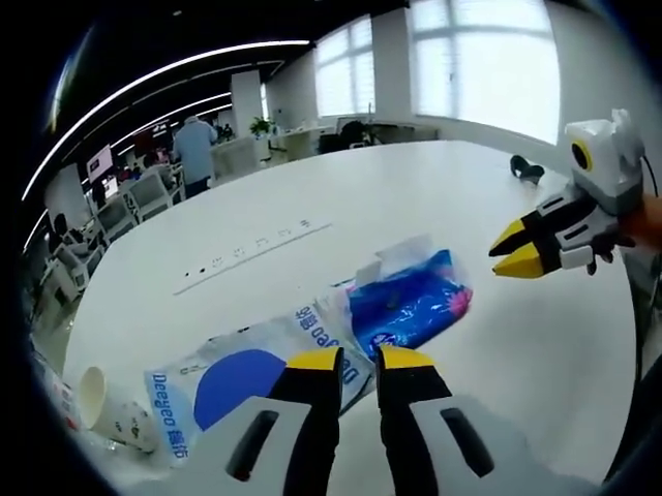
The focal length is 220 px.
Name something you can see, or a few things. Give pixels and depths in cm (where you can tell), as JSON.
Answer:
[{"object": "white wipes pack", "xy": [221, 373], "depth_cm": 15.2}, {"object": "paper cup", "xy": [103, 408]}, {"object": "white table", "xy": [413, 197], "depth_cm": 45.6}, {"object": "blue tissue pack", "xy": [410, 300], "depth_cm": 21.1}]

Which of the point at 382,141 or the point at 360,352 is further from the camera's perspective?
the point at 382,141

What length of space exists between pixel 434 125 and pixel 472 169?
6.032 ft

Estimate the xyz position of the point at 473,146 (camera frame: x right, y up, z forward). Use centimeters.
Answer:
(82.5, 74.5, 120.1)

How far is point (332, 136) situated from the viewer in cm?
230.2

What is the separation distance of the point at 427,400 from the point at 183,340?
267 mm

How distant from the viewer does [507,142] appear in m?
1.464

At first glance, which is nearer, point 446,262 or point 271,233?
point 446,262

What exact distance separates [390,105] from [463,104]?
1.036 m

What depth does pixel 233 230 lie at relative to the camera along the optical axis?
39.1 centimetres

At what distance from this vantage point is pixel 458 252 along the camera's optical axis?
29.3 cm

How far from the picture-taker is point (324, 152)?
7.964 feet

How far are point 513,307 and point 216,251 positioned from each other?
1.505ft

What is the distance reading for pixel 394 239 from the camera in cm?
33.0

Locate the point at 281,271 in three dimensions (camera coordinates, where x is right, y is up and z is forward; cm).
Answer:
(-9.5, -2.2, 28.4)

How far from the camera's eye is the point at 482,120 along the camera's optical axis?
62.17 inches

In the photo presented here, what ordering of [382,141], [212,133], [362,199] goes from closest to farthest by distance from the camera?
[362,199]
[212,133]
[382,141]

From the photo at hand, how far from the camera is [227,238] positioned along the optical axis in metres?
0.372
